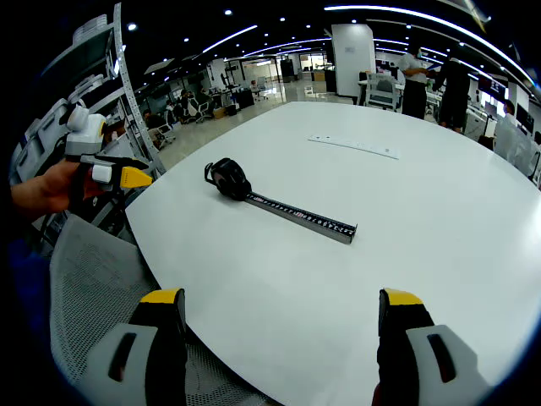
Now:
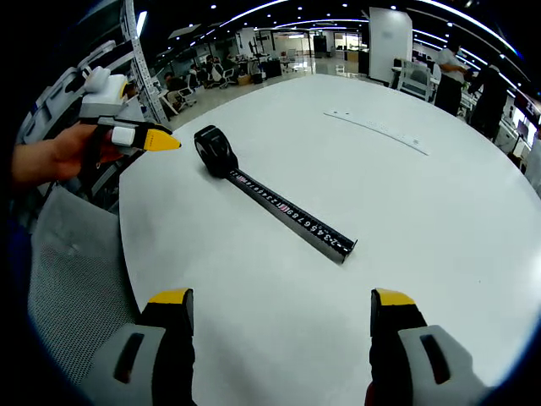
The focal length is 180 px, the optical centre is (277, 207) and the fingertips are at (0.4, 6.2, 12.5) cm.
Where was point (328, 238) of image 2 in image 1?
[337, 228]
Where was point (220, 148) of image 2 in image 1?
[238, 176]
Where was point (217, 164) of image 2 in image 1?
[234, 190]
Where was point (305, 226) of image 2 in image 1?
[318, 223]
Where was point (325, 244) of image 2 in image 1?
[335, 232]
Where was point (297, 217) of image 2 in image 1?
[311, 219]
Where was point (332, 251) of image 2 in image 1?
[341, 236]
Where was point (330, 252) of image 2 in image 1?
[339, 237]
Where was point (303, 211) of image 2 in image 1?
[313, 214]
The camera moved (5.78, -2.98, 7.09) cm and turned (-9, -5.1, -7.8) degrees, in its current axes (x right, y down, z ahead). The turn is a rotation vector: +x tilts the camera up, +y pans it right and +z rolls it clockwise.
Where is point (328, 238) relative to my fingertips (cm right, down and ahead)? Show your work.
Same point in image 1: (337, 228)
Lens distortion: small
Without the rotation = (337, 228) rotated by (9, 5.1, 7.8) degrees = (353, 209)
Shift in y = 209 - 238 = -29 px
Pixels from centre = 209 - 207 = 2 px
Depth = (focal length × move down - pixels from centre × move ahead) / shift = (180 × (-2.98) - 2 × 7.09) / (-29) = (-536.4 - 14.18) / (-29) = -550.58 / (-29) = 19.0 cm
Right of the camera ≈ 5.6 cm
Down from the camera ≈ 3.4 cm
From the fingertips = (right, down, depth) - fingertips = (5.6, 3.4, 19.0) - (0.4, 6.2, 12.5) = (5.2, -2.8, 6.5) cm
Would closing now pinch that exact spot? no
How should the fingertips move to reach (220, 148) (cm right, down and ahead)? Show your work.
Same point in image 1: (238, 176)
Lens distortion: too large to triangulate
Depth by eye ≈ 28.0 cm
Right of the camera ≈ -9.6 cm
Down from the camera ≈ -9.9 cm
From the fingertips = (right, down, depth) - fingertips = (-9.6, -9.9, 28.0) - (0.4, 6.2, 12.5) = (-10.0, -16.1, 15.5) cm
Would closing now pinch that exact spot? no
